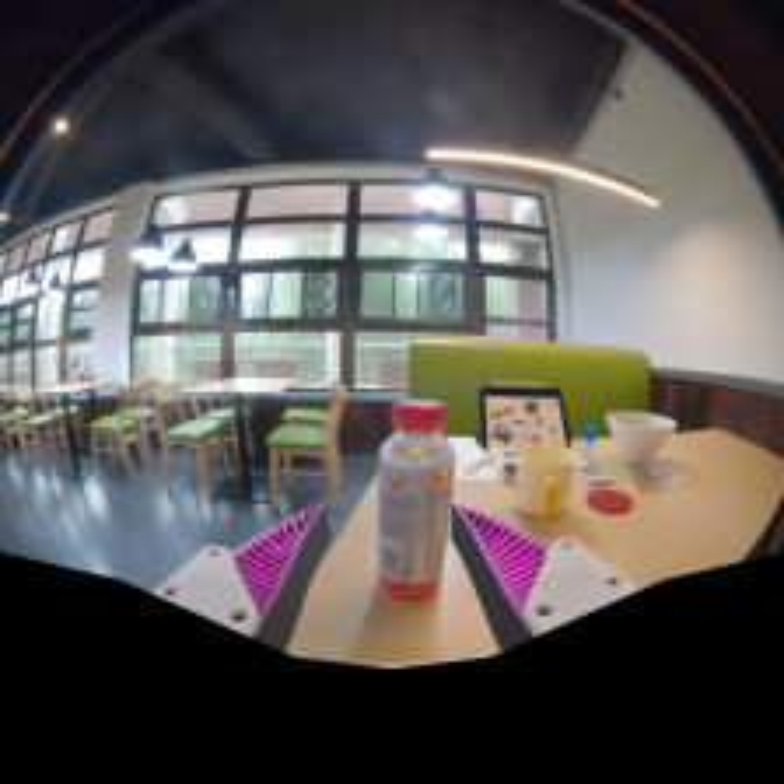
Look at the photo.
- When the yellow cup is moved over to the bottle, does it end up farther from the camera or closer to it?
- Closer
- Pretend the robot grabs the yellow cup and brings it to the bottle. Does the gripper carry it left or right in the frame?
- Left
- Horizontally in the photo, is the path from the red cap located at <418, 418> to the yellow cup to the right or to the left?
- Right
